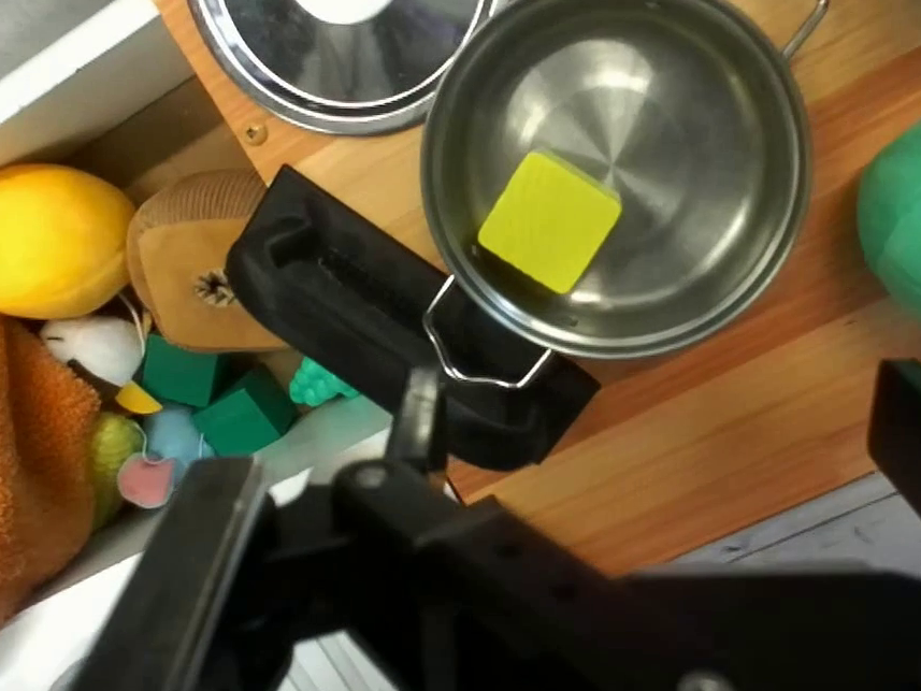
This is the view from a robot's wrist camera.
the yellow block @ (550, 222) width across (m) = 0.03
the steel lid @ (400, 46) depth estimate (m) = 0.25
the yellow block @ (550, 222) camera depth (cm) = 23
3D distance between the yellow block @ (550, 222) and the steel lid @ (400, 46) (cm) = 8
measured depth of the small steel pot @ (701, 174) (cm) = 25
